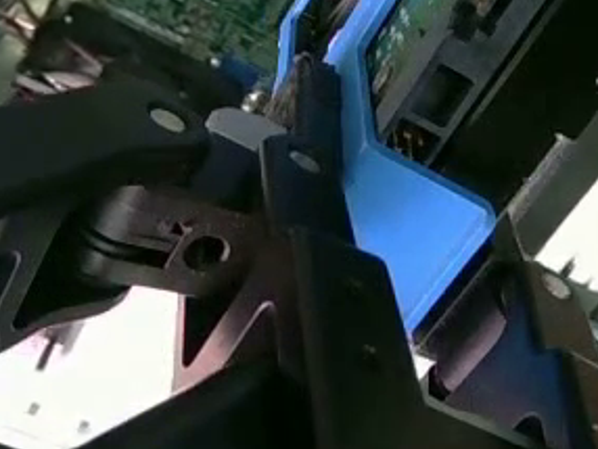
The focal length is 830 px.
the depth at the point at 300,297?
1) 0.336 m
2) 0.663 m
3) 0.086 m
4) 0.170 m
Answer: 3
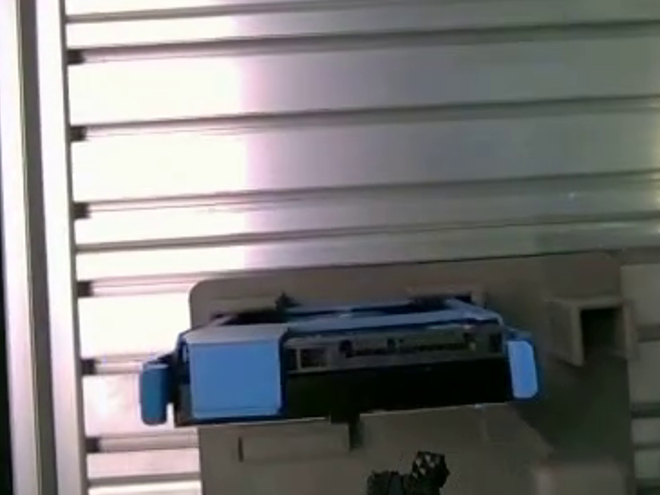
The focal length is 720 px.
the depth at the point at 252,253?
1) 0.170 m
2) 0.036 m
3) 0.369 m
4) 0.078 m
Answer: 3
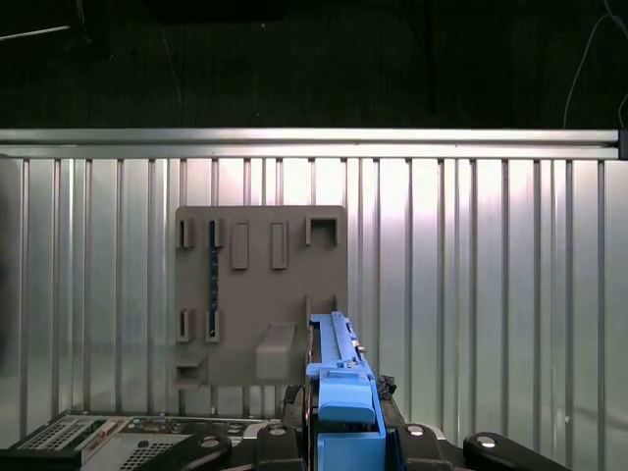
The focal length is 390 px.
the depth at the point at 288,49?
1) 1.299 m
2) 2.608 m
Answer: 1
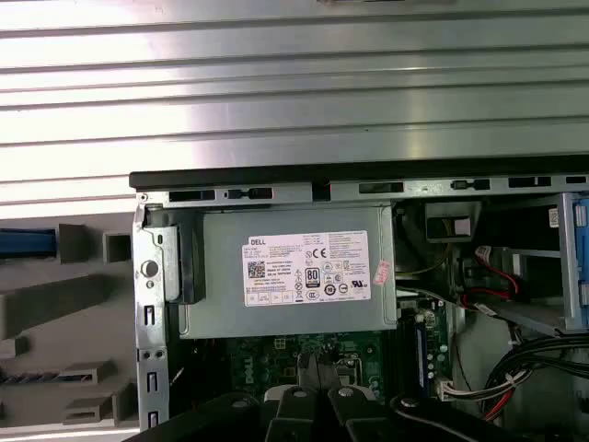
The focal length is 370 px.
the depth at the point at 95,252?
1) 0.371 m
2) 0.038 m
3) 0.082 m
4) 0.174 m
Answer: 1
